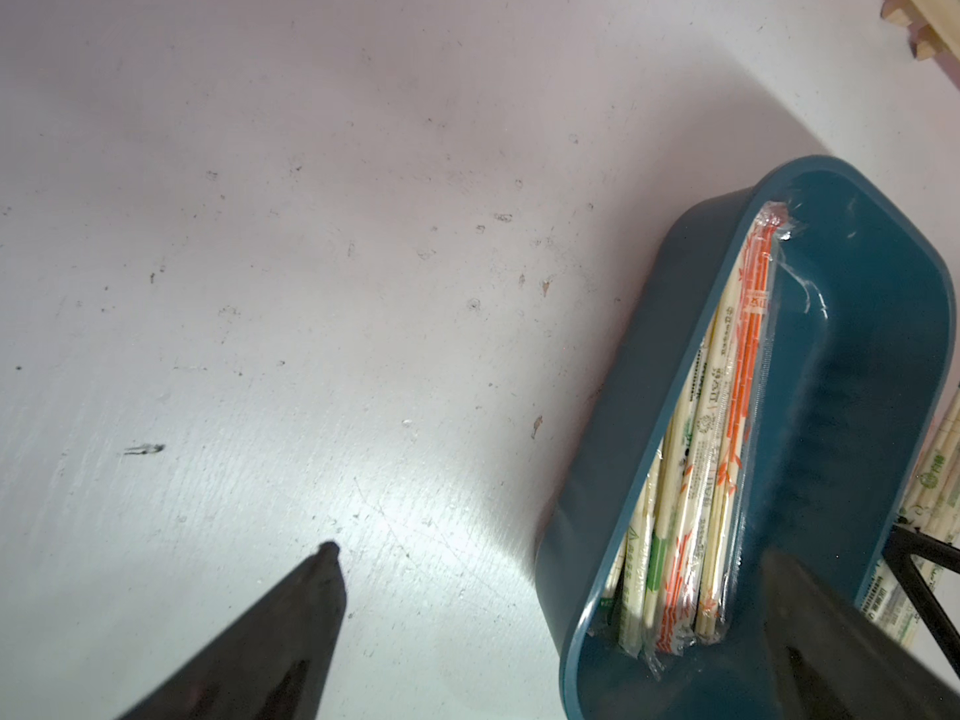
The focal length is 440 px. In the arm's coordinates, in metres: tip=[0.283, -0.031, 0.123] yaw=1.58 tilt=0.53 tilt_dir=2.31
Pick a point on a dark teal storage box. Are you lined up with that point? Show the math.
Dark teal storage box: pixel (863, 341)
Where the gripper would land: (446, 423)
Gap right in the image ≈ 0.243 m
Gap up in the image ≈ 0.022 m
Image right, in the arm's axes = (cos(yaw), sin(yaw)) = (cos(1.58), sin(1.58)) = (-0.009, 1.000)
Image up, in the arm's axes = (-sin(yaw), cos(yaw)) = (-1.000, -0.009)
Move = gap right × image right + gap up × image up = 0.243 × (-0.009, 1.000) + 0.022 × (-1.000, -0.009) = (-0.024, 0.243) m
Goal = tip + move = (0.283, -0.031) + (-0.024, 0.243) = (0.259, 0.212) m
Length of the move = √((-0.024)² + 0.243²) = 0.244 m
Lined up (within 0.02 m)? 0.244 ≥ 0.02, so no
